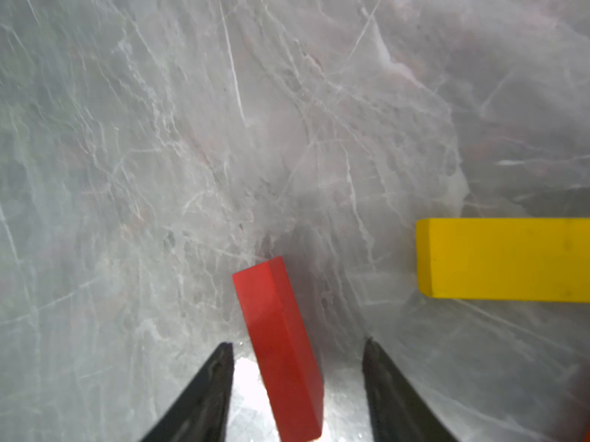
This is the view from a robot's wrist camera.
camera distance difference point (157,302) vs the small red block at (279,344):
35 millimetres.
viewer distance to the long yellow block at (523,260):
99 millimetres.
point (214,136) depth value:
128 millimetres.
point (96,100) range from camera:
135 millimetres.
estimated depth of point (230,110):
128 millimetres.
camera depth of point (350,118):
123 millimetres.
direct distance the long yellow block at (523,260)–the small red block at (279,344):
98 millimetres.
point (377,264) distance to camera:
118 millimetres.
